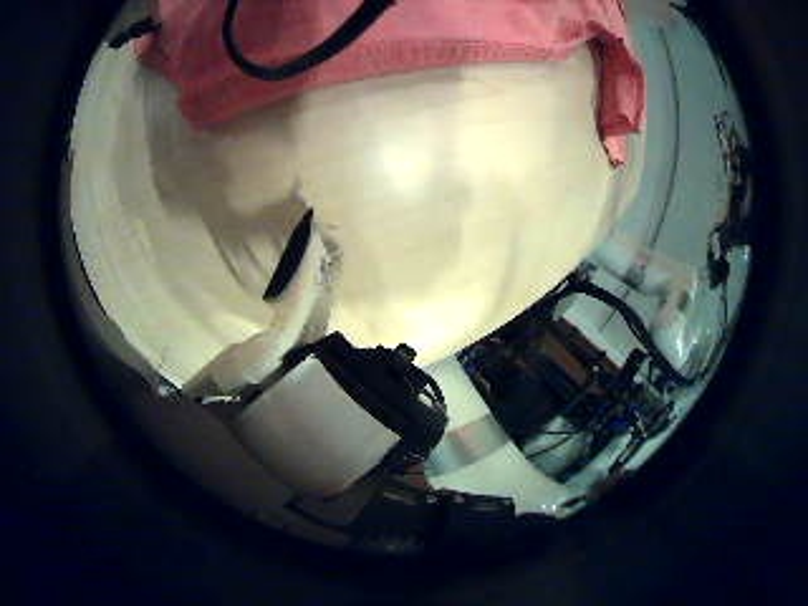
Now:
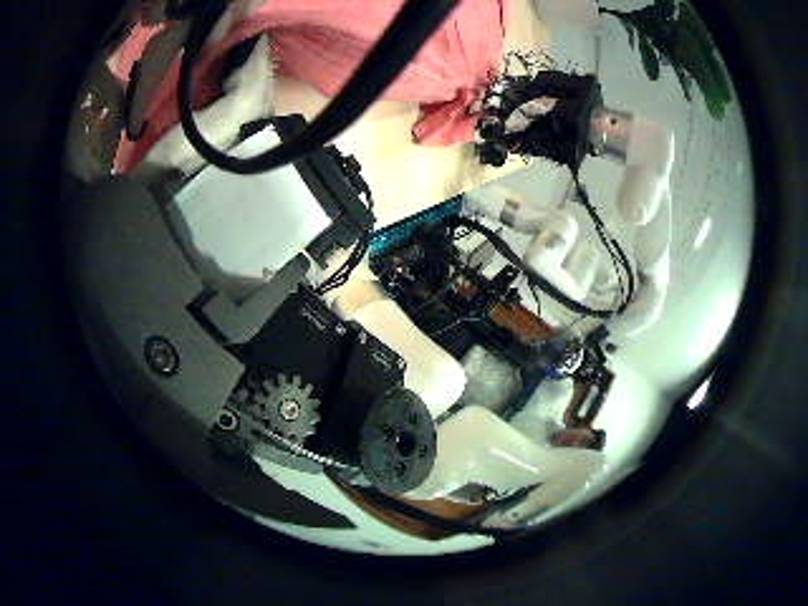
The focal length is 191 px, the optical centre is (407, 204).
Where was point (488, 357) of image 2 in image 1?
[568, 429]
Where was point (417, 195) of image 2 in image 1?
[553, 275]
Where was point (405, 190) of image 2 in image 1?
[542, 274]
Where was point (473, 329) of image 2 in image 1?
[557, 398]
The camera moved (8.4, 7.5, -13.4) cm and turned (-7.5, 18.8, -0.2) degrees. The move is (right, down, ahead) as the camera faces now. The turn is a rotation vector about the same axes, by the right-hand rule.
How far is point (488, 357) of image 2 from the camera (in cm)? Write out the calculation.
In image 1: (568, 429)
Lens distortion: too large to triangulate
Depth ≈ 54.0 cm
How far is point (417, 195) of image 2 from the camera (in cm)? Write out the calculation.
In image 1: (553, 275)
Lens distortion: too large to triangulate
Depth ≈ 37.7 cm
